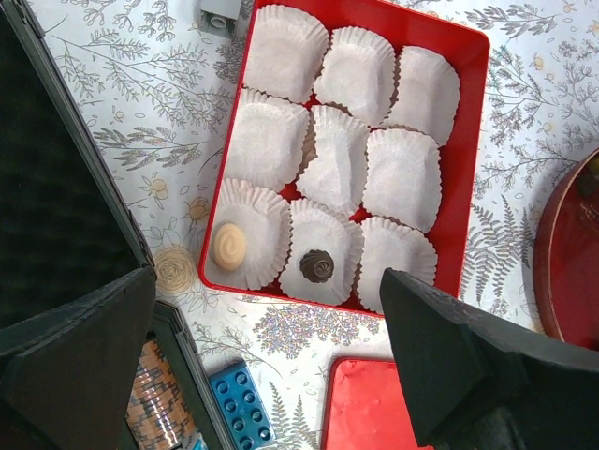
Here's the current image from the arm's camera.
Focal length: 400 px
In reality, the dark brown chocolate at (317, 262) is 3 cm wide.
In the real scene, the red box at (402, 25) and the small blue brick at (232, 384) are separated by 33 cm, point to point.
